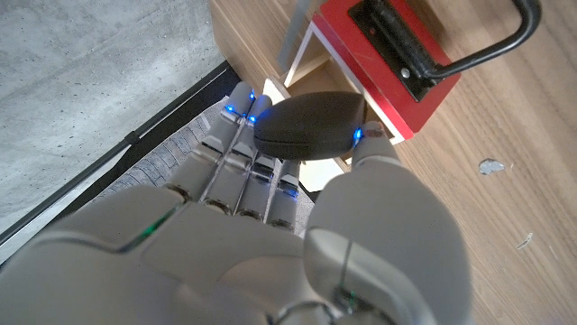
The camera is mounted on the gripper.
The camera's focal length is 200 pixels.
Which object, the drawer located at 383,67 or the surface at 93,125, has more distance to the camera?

the surface at 93,125

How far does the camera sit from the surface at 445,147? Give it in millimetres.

234 mm

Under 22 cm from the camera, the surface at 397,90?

yes

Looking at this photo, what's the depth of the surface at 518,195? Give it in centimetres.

20.5 cm

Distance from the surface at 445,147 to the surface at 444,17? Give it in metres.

0.130 m

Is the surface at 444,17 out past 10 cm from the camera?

yes

